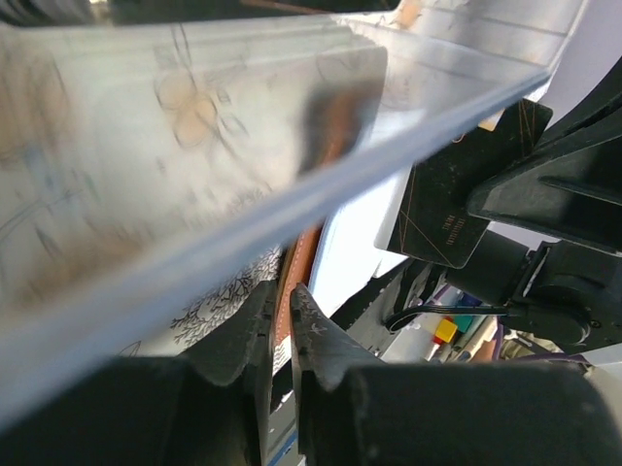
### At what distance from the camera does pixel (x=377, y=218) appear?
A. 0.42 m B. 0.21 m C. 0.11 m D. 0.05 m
B.

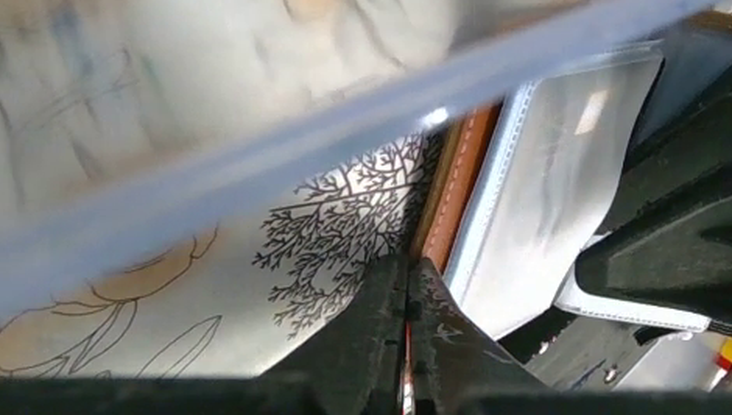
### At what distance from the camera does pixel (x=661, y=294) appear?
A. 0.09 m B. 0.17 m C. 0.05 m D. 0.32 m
B.

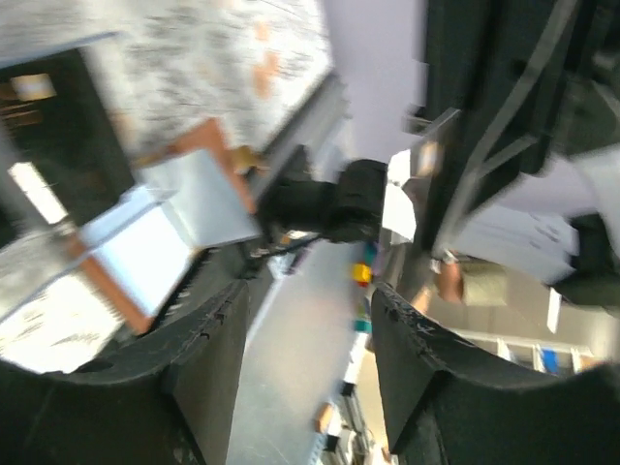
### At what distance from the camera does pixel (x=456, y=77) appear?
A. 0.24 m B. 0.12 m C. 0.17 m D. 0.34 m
C.

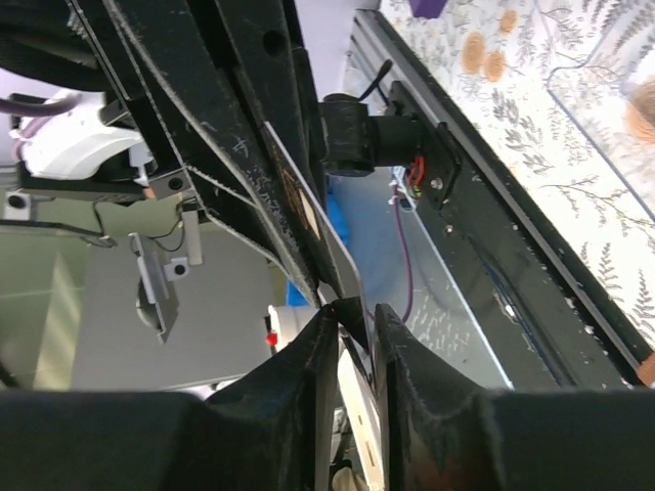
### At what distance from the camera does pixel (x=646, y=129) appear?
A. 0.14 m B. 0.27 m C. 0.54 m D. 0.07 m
B.

